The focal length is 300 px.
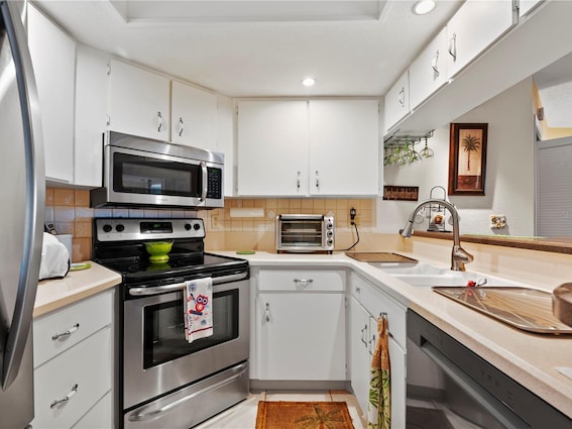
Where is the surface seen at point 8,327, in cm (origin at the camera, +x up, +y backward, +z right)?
(-20, -52, -49)

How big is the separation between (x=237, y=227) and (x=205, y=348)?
1.09m

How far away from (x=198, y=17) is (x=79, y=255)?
1.53 meters

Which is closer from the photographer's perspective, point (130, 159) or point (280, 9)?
point (280, 9)

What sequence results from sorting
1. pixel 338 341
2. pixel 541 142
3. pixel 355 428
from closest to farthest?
pixel 541 142
pixel 355 428
pixel 338 341

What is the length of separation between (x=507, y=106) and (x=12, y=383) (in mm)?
2069

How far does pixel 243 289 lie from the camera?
197cm

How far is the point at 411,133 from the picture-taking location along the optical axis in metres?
2.27

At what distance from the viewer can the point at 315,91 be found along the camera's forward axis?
2311mm

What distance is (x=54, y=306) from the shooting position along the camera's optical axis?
0.98 m

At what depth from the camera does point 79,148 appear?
1.59 m

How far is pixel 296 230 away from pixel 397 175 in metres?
0.95

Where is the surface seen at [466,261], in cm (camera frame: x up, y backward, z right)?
(-24, -157, 91)

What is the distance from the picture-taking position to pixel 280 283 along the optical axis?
206cm

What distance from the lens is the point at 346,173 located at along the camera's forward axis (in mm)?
2386

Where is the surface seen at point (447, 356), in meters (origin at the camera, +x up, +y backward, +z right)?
(-0.40, -0.87, 0.45)

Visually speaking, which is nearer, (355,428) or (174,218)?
(355,428)

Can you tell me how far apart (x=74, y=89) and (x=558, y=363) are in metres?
2.13

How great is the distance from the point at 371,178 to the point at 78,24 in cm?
205

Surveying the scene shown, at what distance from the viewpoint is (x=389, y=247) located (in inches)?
103

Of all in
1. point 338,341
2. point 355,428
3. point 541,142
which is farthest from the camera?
point 338,341

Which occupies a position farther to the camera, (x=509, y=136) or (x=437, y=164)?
(x=437, y=164)

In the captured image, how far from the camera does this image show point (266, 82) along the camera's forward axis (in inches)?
84.8
